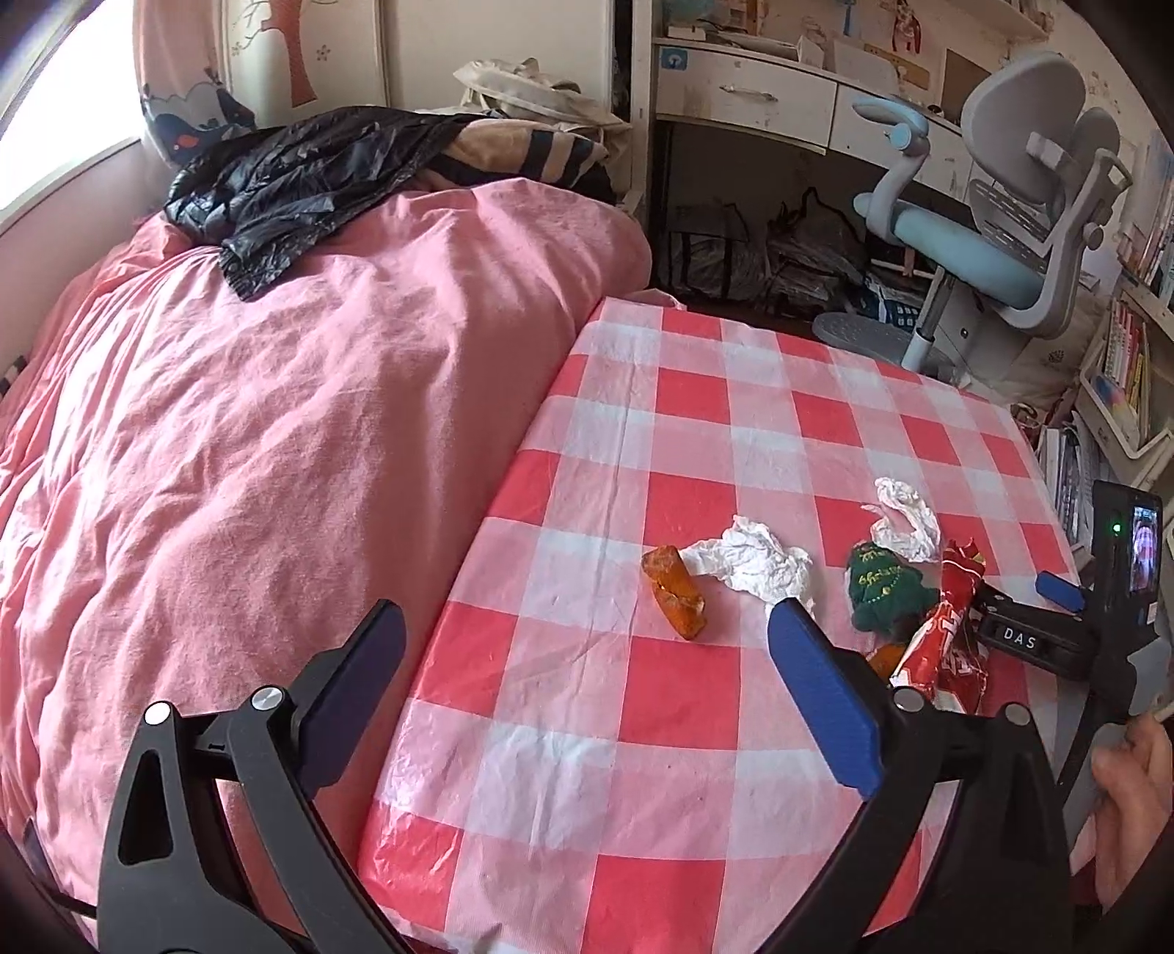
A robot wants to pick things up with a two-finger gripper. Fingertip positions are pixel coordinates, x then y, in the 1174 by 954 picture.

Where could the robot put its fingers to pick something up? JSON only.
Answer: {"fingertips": [[632, 609], [708, 583]]}

